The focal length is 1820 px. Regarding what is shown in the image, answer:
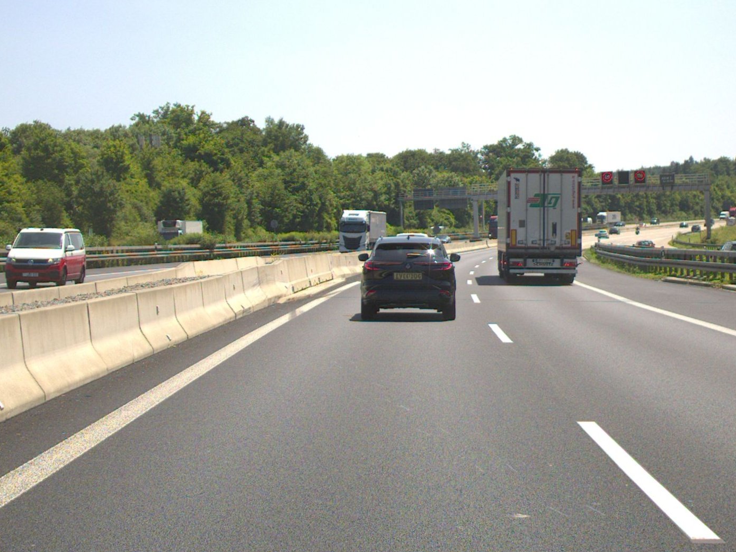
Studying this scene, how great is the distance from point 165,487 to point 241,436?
3222 millimetres

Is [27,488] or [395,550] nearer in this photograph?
[395,550]

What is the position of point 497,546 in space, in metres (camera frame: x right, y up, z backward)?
(0.64, -1.33, -9.00)

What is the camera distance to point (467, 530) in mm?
9545

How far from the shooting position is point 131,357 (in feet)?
69.3

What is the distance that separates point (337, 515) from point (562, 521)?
129 cm

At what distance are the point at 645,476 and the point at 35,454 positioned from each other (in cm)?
428

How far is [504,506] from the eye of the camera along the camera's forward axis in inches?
415

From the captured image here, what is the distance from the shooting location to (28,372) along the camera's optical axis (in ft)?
53.4

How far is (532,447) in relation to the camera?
13416 mm

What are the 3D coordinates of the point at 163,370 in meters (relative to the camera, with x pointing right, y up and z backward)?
(-2.35, -1.08, -20.95)

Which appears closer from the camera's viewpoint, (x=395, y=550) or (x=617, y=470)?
(x=395, y=550)

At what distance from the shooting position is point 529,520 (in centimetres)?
1002

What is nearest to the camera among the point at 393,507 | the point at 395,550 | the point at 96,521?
the point at 395,550

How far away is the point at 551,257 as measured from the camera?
61.2 meters

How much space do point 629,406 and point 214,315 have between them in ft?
45.3

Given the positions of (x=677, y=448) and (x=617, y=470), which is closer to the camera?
(x=617, y=470)

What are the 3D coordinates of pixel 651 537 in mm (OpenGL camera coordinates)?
(1460, -1340, -9331)

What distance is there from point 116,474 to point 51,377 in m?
5.26

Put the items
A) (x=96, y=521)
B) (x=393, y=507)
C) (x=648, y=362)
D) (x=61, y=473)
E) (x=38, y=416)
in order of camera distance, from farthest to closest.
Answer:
(x=648, y=362), (x=38, y=416), (x=61, y=473), (x=393, y=507), (x=96, y=521)

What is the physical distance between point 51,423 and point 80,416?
54 centimetres

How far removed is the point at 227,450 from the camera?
1313 cm

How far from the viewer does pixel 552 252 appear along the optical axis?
204 feet
